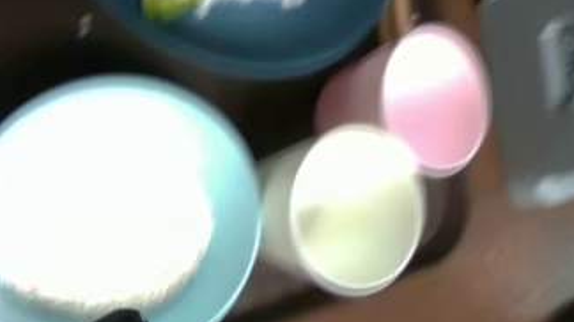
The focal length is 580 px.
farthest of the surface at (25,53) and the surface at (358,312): surface at (358,312)
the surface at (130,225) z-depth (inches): 11.7
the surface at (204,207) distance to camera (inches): 12.4
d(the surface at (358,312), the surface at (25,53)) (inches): 9.1
